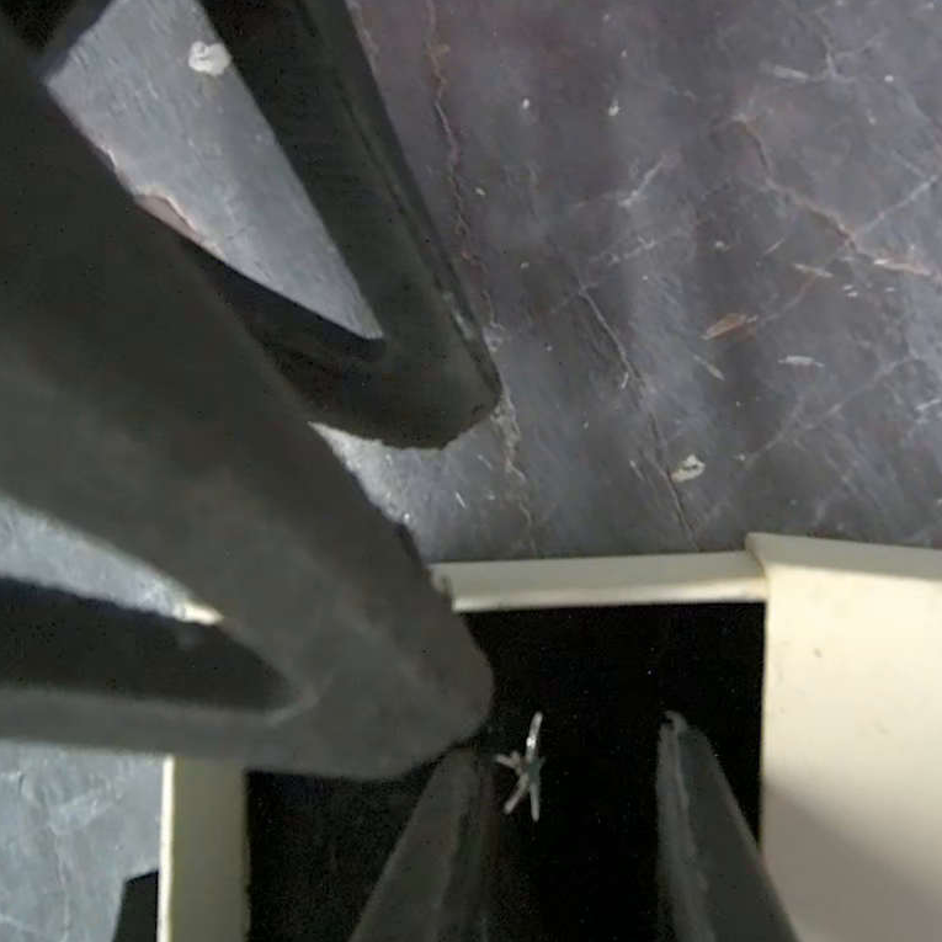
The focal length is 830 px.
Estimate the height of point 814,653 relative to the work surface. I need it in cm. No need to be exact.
Its height is 3 centimeters.
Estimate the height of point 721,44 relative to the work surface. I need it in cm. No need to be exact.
Its height is 0 centimeters.
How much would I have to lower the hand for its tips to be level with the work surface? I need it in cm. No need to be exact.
I'd estimate 3 centimeters.
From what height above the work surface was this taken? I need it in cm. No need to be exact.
It's 13 centimeters up.
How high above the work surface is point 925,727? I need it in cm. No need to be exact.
Its height is 3 centimeters.
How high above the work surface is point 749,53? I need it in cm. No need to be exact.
Its height is 0 centimeters.
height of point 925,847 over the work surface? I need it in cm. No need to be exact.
It's 3 centimeters up.
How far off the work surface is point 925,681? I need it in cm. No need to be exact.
Its height is 3 centimeters.
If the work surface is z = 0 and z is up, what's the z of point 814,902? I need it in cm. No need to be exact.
Its height is 3 centimeters.
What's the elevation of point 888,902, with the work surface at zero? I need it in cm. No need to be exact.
Its height is 3 centimeters.
